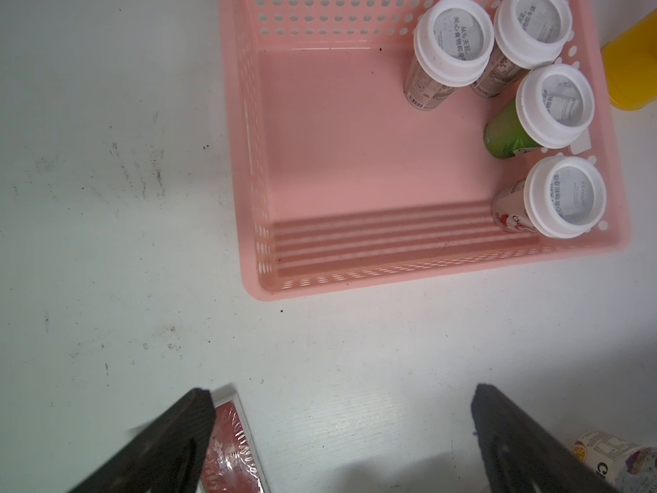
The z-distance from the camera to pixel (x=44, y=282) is 27.2 cm.
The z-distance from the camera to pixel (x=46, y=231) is 27.5 cm.
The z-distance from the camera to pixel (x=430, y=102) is 28.9 cm.
